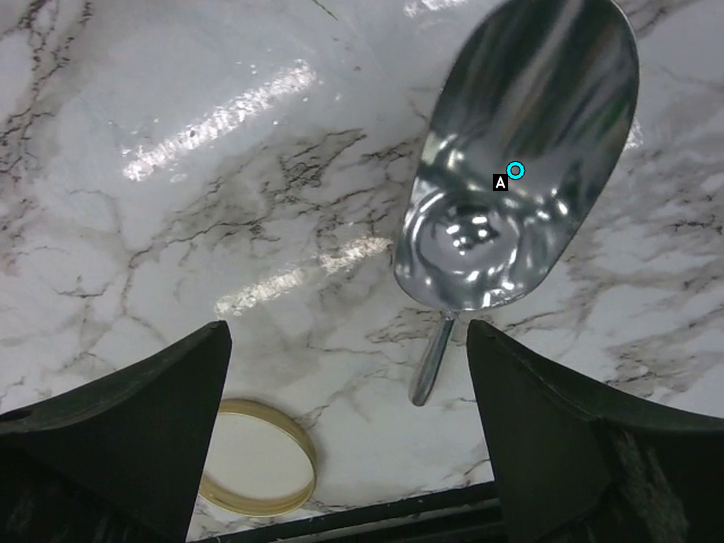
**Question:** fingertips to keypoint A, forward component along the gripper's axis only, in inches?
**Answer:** 0.9

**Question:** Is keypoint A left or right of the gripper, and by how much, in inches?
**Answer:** 2.0 to the right

